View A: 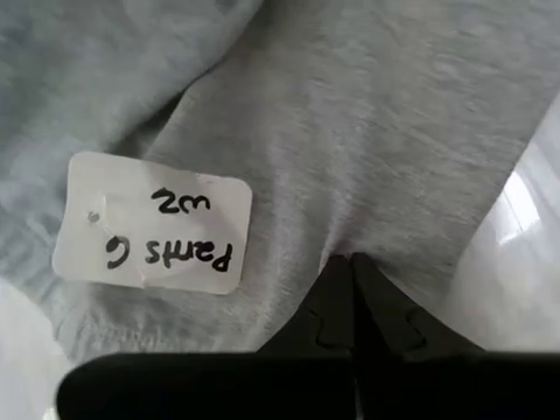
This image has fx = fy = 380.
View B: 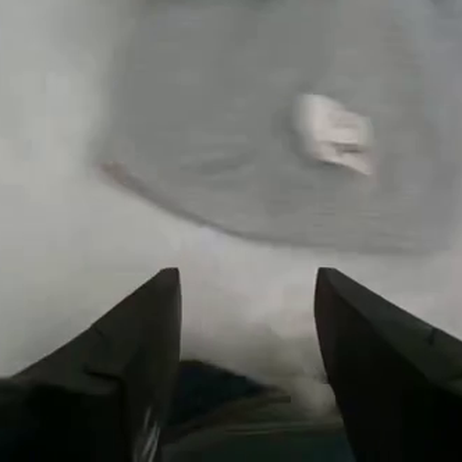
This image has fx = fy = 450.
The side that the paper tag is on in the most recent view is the right.
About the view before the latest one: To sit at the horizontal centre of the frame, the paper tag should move right.
